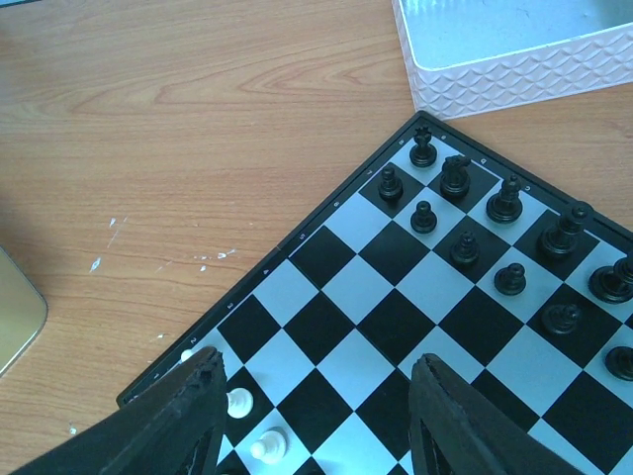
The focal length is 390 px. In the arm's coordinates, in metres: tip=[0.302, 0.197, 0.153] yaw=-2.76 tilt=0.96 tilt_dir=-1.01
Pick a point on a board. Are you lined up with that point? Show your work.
Board: pixel (396, 327)
Spot straight below the gripper: (382, 398)
Gap right in the image: about 0.010 m
Gap up in the image: about 0.038 m
Image right, in the arm's axes = (cos(yaw), sin(yaw)) = (cos(-2.76), sin(-2.76)) = (-0.928, -0.372)
Image up, in the arm's axes = (-sin(yaw), cos(yaw)) = (0.372, -0.928)
Move = gap right * image right + gap up * image up = 0.010 * (-0.928, -0.372) + 0.038 * (0.372, -0.928) = (0.005, -0.039) m
Goal = tip + move = (0.302, 0.197) + (0.005, -0.039) = (0.307, 0.158) m
Distance to move = sqrt(0.005^2 + (-0.039)^2) = 0.039 m
Lined up (within 0.02 m)? 0.039 >= 0.02, so no
